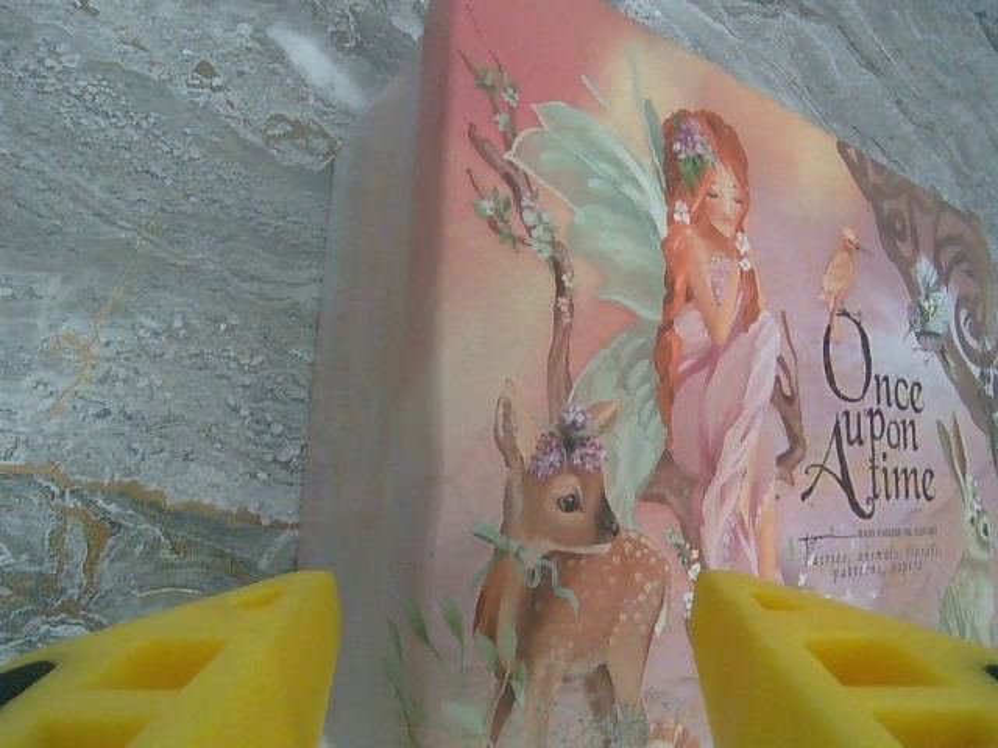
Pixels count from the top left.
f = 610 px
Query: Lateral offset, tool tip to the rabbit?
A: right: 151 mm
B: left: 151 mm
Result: A
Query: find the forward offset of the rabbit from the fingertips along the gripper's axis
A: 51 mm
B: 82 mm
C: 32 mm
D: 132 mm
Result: B
